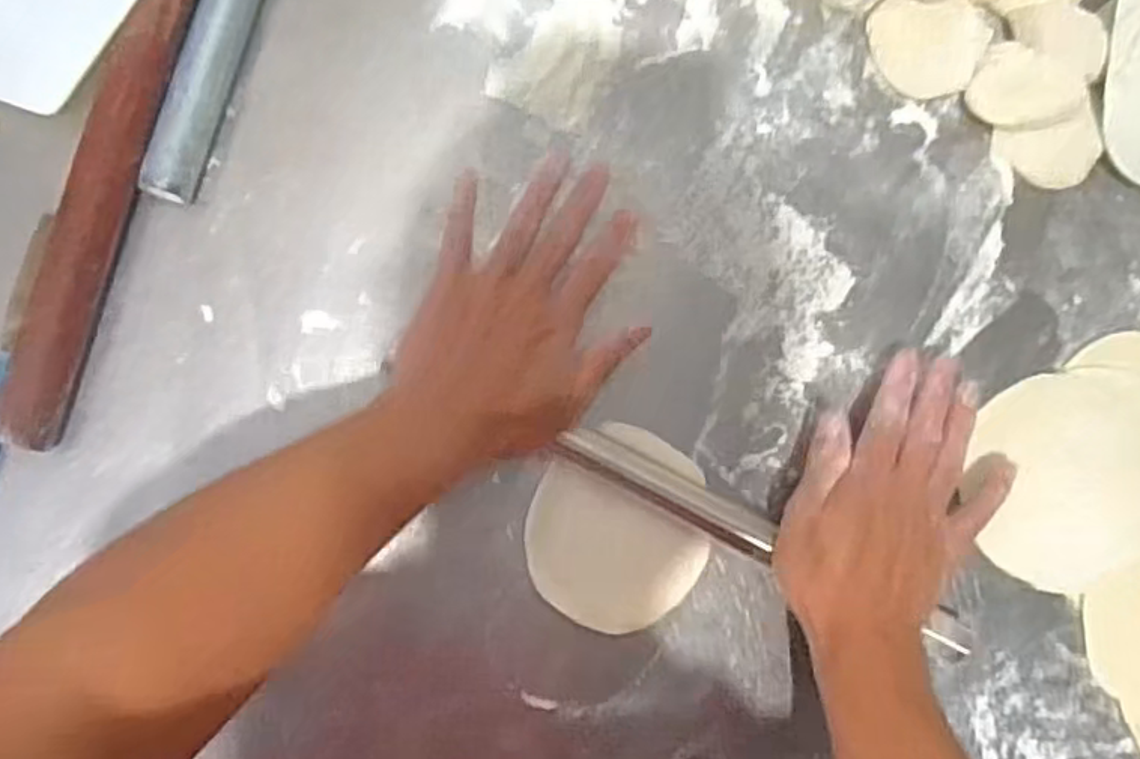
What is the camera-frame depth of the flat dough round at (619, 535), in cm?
47.7
